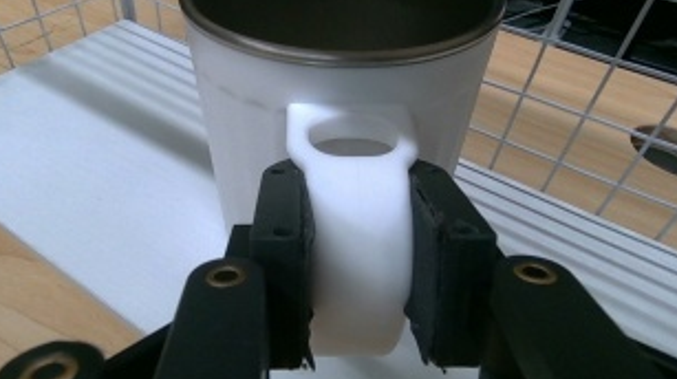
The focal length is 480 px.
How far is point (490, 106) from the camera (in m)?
0.29
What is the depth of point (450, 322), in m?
0.07
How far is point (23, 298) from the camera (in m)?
0.18
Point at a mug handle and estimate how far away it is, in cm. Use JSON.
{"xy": [358, 278], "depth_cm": 8.2}
